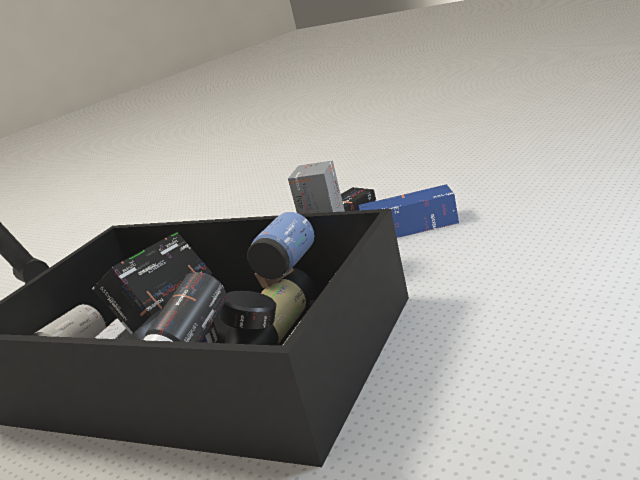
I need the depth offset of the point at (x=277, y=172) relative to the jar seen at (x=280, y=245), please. 99.7 cm
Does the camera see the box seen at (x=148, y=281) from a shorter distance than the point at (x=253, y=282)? Yes
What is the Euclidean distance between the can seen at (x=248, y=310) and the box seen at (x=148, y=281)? 16.6 cm
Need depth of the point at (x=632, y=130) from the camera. 161.3 cm
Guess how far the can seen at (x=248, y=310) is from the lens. 94.2 cm
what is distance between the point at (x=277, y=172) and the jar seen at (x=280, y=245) 102.3 cm
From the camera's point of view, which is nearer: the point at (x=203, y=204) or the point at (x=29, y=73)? The point at (x=203, y=204)
